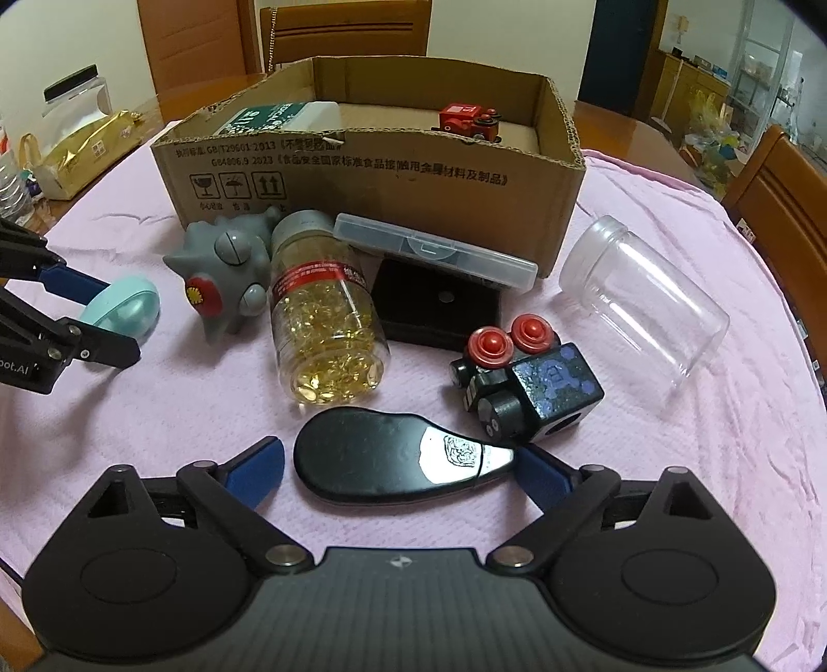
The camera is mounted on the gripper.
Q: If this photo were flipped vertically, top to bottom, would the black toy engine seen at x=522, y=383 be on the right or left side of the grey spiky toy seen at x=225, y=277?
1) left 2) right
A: 2
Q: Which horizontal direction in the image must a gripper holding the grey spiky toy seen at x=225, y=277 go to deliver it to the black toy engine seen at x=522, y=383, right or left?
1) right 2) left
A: 1
